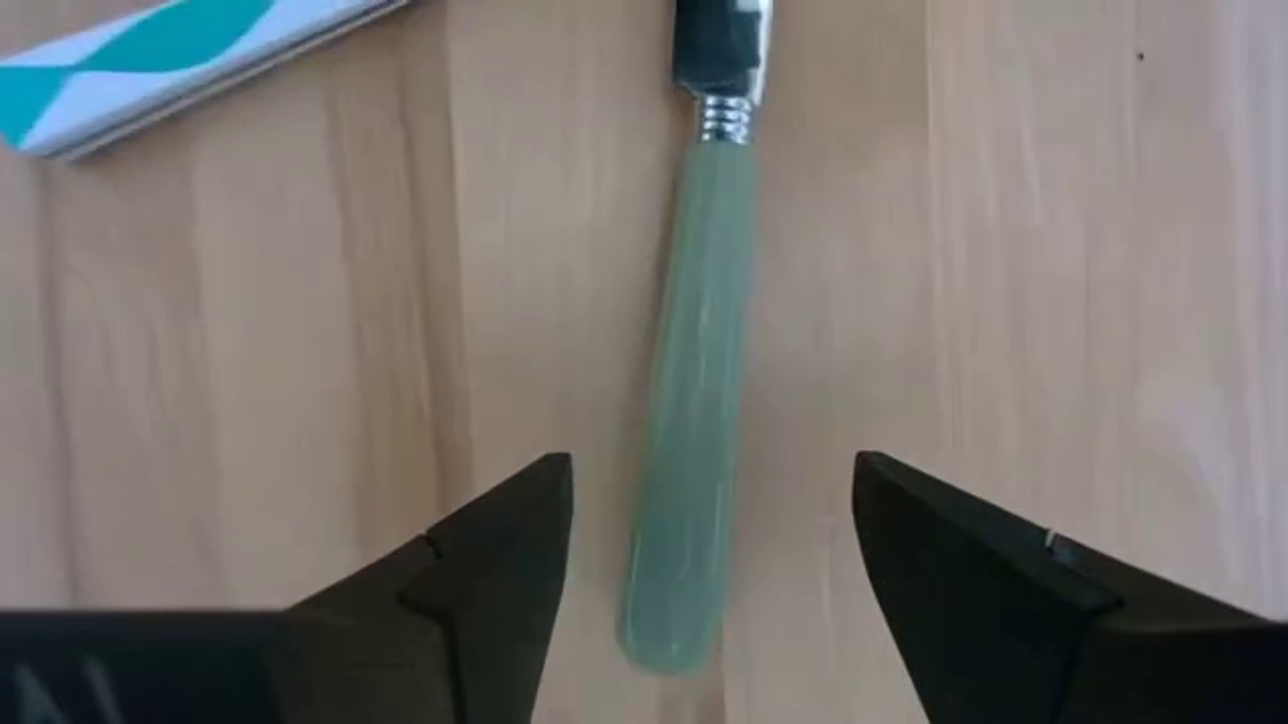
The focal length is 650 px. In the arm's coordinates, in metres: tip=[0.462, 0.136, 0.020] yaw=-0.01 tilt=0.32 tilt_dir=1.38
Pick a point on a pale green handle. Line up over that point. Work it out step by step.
Pale green handle: at (677, 576)
Spot straight below the gripper: (699, 454)
Error right in the picture: about -0.004 m
Error up in the picture: about -0.024 m
Picture right, in the arm's axes = (cos(yaw), sin(yaw)) = (cos(-0.01), sin(-0.01)) = (1.000, -0.010)
Picture up, in the arm's axes = (-sin(yaw), cos(yaw)) = (0.010, 1.000)
Move = error right * picture right + error up * picture up = -0.004 * (1.000, -0.010) + (-0.024) * (0.010, 1.000) = (-0.004, -0.024) m
New position = tip + move = (0.462, 0.136) + (-0.004, -0.024) = (0.458, 0.112) m
Distance to move = sqrt((-0.004)^2 + (-0.024)^2) = 0.024 m
Already lined up (within 0.02 m)? 0.024 >= 0.02, so no
